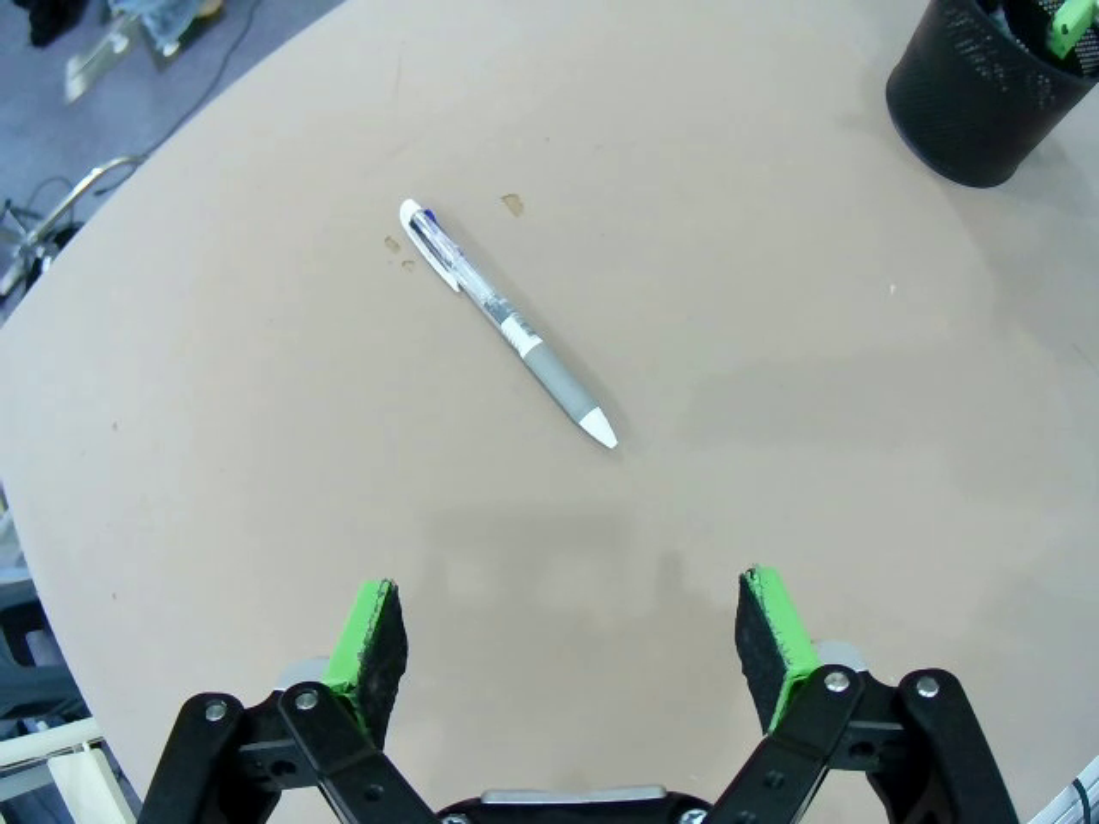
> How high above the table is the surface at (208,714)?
0.160 m
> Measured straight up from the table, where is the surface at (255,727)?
0.154 m
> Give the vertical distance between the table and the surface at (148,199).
0.000 m
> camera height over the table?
0.242 m
